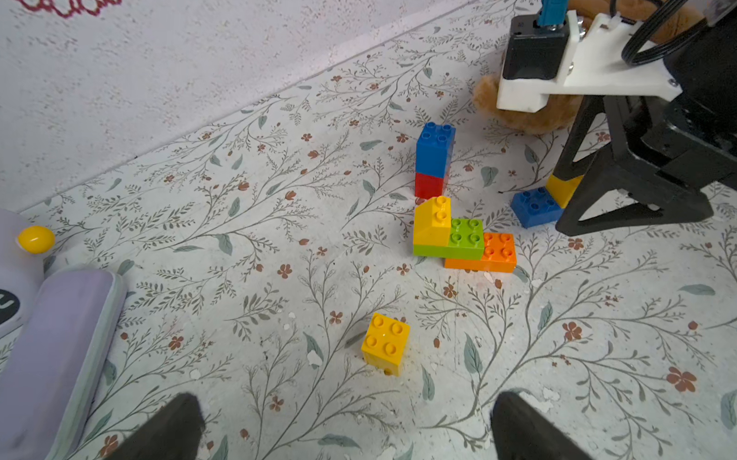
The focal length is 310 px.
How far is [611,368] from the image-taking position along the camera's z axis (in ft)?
0.85

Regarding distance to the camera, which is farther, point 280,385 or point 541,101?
point 280,385

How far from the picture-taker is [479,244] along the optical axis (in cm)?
28.8

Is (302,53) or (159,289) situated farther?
(302,53)

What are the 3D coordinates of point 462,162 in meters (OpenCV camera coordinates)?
(0.116, -0.079, 0.398)

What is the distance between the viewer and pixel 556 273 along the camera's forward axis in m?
0.30

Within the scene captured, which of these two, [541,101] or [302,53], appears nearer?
[541,101]

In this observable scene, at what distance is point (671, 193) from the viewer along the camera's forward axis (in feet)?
0.67

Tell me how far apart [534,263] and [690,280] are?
12.4 cm

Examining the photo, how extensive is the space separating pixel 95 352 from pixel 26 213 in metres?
0.32

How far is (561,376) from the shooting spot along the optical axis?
0.846 ft

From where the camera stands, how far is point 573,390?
25.2 centimetres

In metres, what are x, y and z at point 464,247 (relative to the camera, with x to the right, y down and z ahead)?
(0.086, 0.015, 0.289)

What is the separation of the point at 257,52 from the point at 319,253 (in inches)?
14.40

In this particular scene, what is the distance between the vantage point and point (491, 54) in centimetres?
52.0

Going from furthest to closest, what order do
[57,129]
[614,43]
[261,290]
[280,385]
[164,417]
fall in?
1. [57,129]
2. [261,290]
3. [280,385]
4. [614,43]
5. [164,417]

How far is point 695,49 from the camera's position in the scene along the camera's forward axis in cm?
18.9

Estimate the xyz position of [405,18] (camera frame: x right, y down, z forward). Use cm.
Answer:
(6.9, -38.4, 61.1)

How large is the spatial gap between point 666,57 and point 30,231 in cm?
58.1

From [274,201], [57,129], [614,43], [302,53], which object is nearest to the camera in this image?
[614,43]

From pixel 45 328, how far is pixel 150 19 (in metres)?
0.38

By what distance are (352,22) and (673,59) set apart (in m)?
0.50

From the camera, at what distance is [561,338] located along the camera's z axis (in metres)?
0.27
